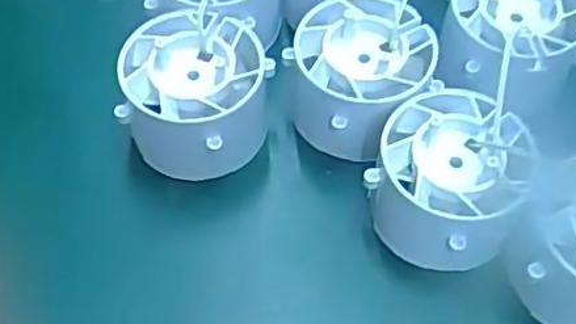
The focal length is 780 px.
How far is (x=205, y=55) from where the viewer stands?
0.889ft

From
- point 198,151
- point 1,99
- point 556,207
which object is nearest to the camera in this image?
point 556,207

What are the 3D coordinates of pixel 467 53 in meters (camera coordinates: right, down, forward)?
(0.064, -0.039, 0.278)

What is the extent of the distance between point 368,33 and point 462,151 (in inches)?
2.20

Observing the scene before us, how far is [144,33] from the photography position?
0.272m

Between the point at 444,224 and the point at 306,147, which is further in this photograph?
the point at 306,147

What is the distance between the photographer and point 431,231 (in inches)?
9.51

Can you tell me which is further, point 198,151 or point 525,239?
point 198,151

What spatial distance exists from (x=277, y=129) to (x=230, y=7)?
0.167 ft

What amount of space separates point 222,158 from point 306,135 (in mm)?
35

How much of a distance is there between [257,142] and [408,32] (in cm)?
6.7

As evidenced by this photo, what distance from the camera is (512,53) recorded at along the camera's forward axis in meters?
0.264

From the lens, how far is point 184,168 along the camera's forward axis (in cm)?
27.2

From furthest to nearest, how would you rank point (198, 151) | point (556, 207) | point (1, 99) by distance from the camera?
point (1, 99), point (198, 151), point (556, 207)

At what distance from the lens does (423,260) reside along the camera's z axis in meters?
0.255

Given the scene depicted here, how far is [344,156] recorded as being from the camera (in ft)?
0.922

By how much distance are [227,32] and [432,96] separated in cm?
7.5

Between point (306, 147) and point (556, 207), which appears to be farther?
point (306, 147)

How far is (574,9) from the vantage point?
0.911 feet

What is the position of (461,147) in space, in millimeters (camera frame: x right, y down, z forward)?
(56, -5, 253)

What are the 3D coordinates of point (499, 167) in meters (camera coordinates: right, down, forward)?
(0.065, 0.002, 0.239)

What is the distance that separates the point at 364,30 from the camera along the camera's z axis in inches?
10.88
